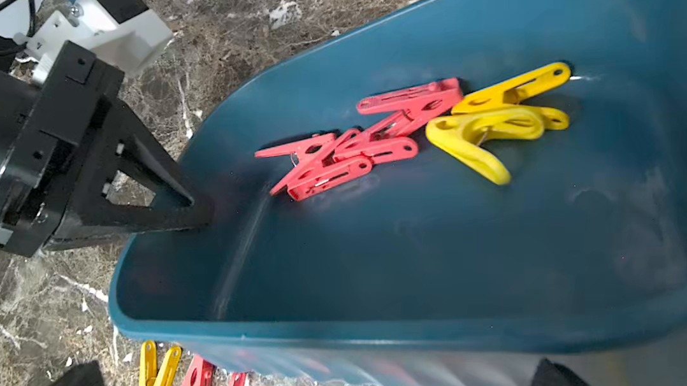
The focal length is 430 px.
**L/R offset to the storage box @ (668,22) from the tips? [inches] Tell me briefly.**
Best guess: 4.9 in right.

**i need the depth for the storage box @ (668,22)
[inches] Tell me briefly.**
Looks like 5.9 in.

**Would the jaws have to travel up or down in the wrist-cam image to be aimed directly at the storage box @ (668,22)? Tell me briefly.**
That's a move up.

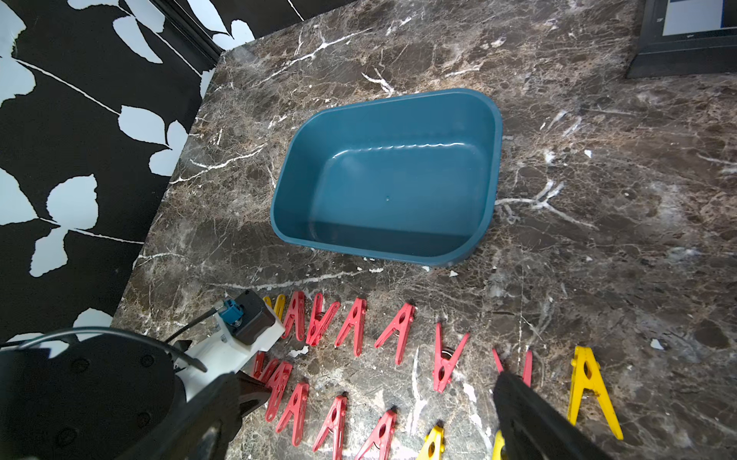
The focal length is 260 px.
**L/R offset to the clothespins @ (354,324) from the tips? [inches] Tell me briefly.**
Best guess: 0.5 in left.

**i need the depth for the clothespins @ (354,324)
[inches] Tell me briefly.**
Looks like 11.3 in.

